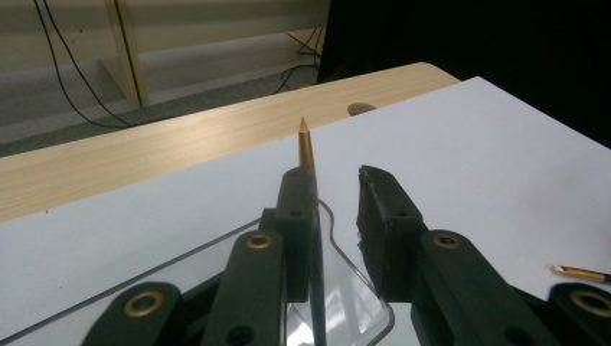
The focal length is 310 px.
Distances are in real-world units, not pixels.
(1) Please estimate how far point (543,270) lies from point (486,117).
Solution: Estimated: 24 centimeters.
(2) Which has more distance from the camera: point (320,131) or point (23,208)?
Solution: Point (320,131).
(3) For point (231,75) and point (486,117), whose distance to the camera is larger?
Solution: Point (231,75) is deeper.
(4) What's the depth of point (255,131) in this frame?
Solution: Close to 36 centimeters.
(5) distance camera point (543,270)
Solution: Looks like 26 centimeters.
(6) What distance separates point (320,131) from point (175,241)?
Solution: I'd say 19 centimeters.
